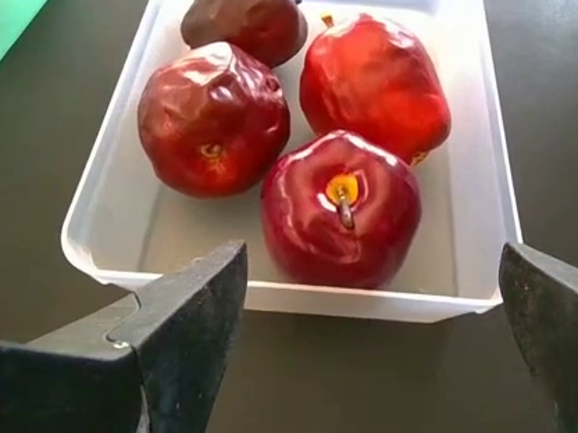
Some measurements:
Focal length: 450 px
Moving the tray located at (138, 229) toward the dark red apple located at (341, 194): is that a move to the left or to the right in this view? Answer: Right.
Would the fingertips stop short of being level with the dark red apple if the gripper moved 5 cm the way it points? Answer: Yes.
